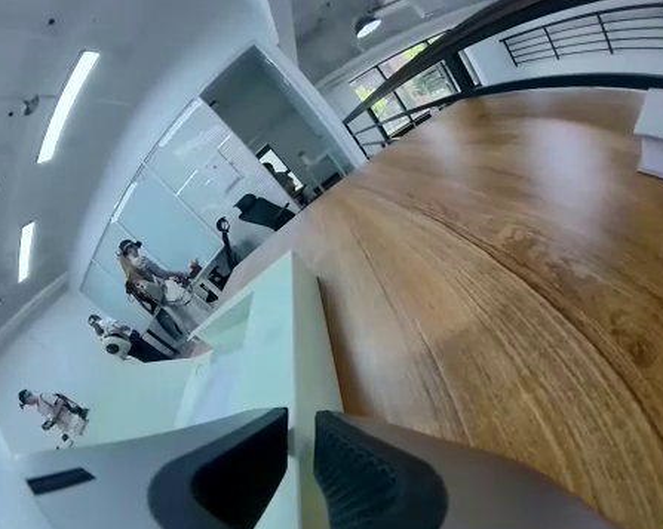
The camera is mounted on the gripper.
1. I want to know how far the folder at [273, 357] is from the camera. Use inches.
From the viewpoint of this photo, the folder at [273, 357] is 5.3 inches away.
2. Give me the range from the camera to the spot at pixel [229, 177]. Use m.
From the lens, the spot at pixel [229, 177] is about 2.575 metres away.
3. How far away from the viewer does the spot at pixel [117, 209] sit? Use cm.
The spot at pixel [117, 209] sits 242.1 centimetres from the camera.
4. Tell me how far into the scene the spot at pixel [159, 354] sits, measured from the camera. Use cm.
The spot at pixel [159, 354] has a depth from the camera of 260.0 centimetres.
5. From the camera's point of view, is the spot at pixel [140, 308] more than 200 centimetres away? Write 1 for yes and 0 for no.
1
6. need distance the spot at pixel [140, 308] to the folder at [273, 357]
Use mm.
Measured point to point, the spot at pixel [140, 308] and the folder at [273, 357] are 4609 millimetres apart.
